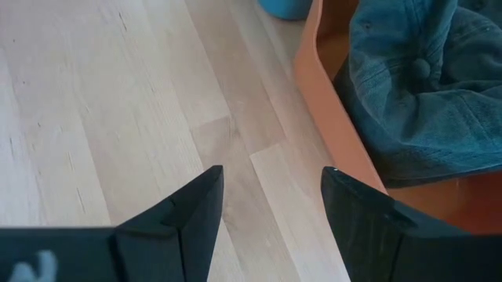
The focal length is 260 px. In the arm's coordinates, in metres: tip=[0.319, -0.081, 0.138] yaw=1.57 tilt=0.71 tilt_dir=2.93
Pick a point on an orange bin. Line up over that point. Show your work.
Orange bin: at (460, 200)
Spot straight below the gripper: (235, 208)
Gap right in the image ≈ 0.262 m
Gap up in the image ≈ 0.011 m
Image right, in the arm's axes = (cos(yaw), sin(yaw)) = (cos(1.57), sin(1.57)) = (0.001, 1.000)
Image up, in the arm's axes = (-sin(yaw), cos(yaw)) = (-1.000, 0.001)
Move = gap right × image right + gap up × image up = 0.262 × (0.001, 1.000) + 0.011 × (-1.000, 0.001) = (-0.011, 0.262) m
Goal = tip + move = (0.319, -0.081) + (-0.011, 0.262) = (0.308, 0.181) m
Distance to move = √((-0.011)² + 0.262²) = 0.262 m
Lined up before the move (within 0.02 m)? 0.262 ≥ 0.02, so no
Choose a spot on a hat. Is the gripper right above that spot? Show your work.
Hat: at (419, 77)
Spot straight below the gripper: (235, 208)
Gap right in the image ≈ 0.121 m
Gap up in the image ≈ 0.086 m
Image right, in the arm's axes = (cos(yaw), sin(yaw)) = (cos(1.57), sin(1.57)) = (0.001, 1.000)
Image up, in the arm's axes = (-sin(yaw), cos(yaw)) = (-1.000, 0.001)
Move = gap right × image right + gap up × image up = 0.121 × (0.001, 1.000) + 0.086 × (-1.000, 0.001) = (-0.086, 0.121) m
Goal = tip + move = (0.319, -0.081) + (-0.086, 0.121) = (0.233, 0.040) m
Distance to move = √((-0.086)² + 0.121²) = 0.148 m
Lined up (within 0.02 m)? 0.148 ≥ 0.02, so no
